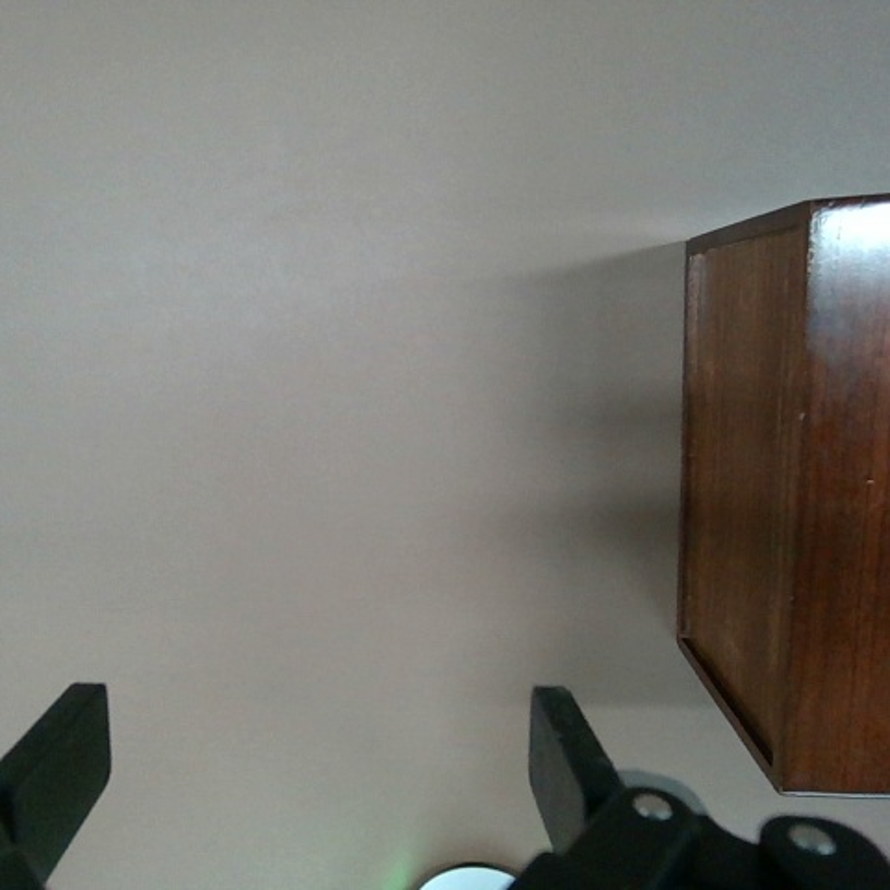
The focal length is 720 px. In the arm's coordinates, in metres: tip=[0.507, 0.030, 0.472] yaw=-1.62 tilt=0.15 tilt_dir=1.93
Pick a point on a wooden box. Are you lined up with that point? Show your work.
Wooden box: at (816, 343)
Where the gripper would land: (426, 444)
Error right in the picture ≈ 0.219 m
Error up in the picture ≈ 0.084 m
Picture right, in the arm's axes = (cos(yaw), sin(yaw)) = (cos(-1.62), sin(-1.62)) = (-0.049, -0.999)
Picture up, in the arm's axes = (-sin(yaw), cos(yaw)) = (0.999, -0.049)
Move = error right × picture right + error up × picture up = 0.219 × (-0.049, -0.999) + 0.084 × (0.999, -0.049) = (0.073, -0.223) m
Target = tip + move = (0.507, 0.030) + (0.073, -0.223) = (0.580, -0.193) m
Length of the move = √(0.073² + (-0.223)²) = 0.235 m
Lined up (within 0.02 m)? 0.235 ≥ 0.02, so no
